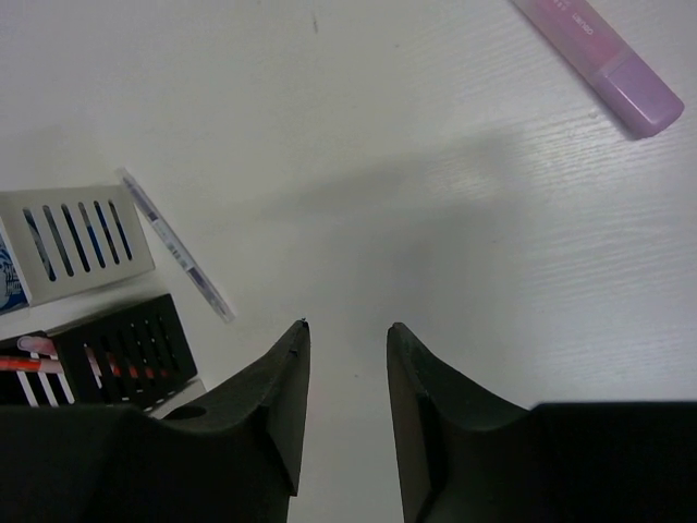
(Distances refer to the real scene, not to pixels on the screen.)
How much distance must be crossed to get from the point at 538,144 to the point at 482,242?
67 mm

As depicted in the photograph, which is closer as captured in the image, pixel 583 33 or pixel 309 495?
pixel 583 33

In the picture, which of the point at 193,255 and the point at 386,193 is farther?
the point at 193,255

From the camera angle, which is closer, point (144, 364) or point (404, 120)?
point (404, 120)

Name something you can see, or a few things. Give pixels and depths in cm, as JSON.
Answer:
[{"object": "lilac highlighter", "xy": [599, 49], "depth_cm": 22.1}, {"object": "white slotted cup", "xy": [71, 233], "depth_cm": 29.7}]

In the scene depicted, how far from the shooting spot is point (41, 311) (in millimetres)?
413

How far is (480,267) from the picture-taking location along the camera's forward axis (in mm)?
279

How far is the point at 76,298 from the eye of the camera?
0.395 metres

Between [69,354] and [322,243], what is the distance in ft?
0.583

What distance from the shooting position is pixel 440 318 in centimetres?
29.4

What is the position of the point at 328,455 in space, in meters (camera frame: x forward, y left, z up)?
(0.347, 0.023, -0.154)

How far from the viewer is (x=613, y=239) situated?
25.2 centimetres

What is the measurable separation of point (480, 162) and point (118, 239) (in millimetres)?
274

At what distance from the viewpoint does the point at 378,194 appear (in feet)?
0.947

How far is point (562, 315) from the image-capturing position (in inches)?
10.61

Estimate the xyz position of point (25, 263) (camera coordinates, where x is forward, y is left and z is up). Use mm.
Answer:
(262, 205, 2)

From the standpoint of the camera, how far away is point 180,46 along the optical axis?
1.015 feet

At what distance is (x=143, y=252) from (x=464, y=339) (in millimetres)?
264
